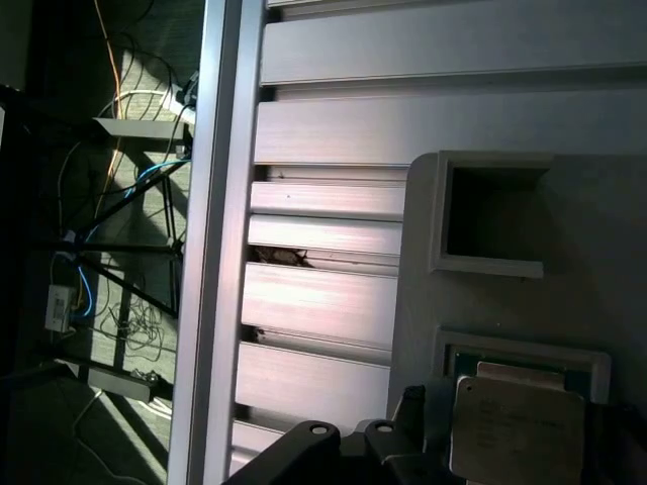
Question: Tell me the distance between the camera and the grey fixture near <596, 223>. [cm] Answer in a sentence.
Answer: In camera coordinates, the grey fixture near <596, 223> has a depth of 12.9 cm.

Question: Estimate the distance that separates the grey fixture near <596, 223> and the cpu near <518, 433>. [cm] Answer in a sentence.
Answer: As the crow flies, the grey fixture near <596, 223> to the cpu near <518, 433> is 7.2 cm.

Question: How far is the spot at pixel <347, 64> from me, looking through this camera? [cm] Answer in a sentence.
Answer: Along the camera's viewing axis, the spot at pixel <347, 64> is 16.9 cm out.

Question: Is the ribbed metal table near <324, 304> at less than 10 cm from the camera? Reply YES or NO.
Answer: NO

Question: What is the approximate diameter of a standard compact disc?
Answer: About 12 centimetres.

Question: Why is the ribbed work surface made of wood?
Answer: It is not wooden; it appears to be metal.

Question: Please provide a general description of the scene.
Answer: The photo looks down on a ribbed metal work surface, with a grey fixture on the right that has an empty recess above a pocket containing a metal-topped computer chip. Dark gripper parts are visible along the bottom edge. To the left, beyond the edge of the surface, loose cables and dark frame bars can be seen above a dimly lit floor.

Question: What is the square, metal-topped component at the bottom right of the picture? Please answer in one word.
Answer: Processor

